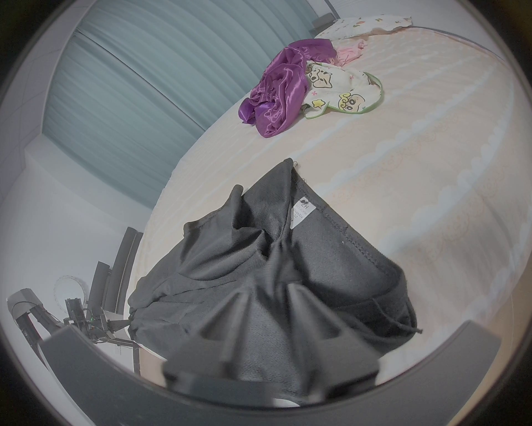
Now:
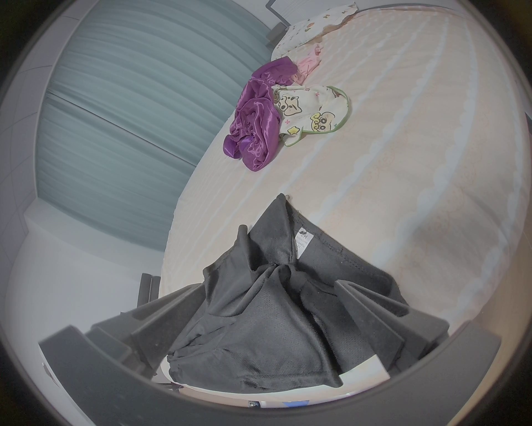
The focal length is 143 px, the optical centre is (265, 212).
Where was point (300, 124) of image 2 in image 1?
[327, 99]
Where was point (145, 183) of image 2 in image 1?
[151, 136]
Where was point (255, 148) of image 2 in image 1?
[273, 113]
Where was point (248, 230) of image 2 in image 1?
[244, 191]
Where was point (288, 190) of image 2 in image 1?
[298, 158]
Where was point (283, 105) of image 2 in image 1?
[314, 76]
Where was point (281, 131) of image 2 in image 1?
[305, 101]
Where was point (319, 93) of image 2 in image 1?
[353, 76]
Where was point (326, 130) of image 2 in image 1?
[352, 111]
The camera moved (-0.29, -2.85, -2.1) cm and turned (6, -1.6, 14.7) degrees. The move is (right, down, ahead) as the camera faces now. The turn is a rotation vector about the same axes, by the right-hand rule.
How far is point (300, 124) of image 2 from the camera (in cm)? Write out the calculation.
Match in image 1: (327, 99)
Lens distortion: too large to triangulate
Depth by eye ≈ 21.1 cm
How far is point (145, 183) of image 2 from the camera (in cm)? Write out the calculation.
Match in image 1: (151, 136)
Lens distortion: too large to triangulate
Depth by eye ≈ 139.8 cm
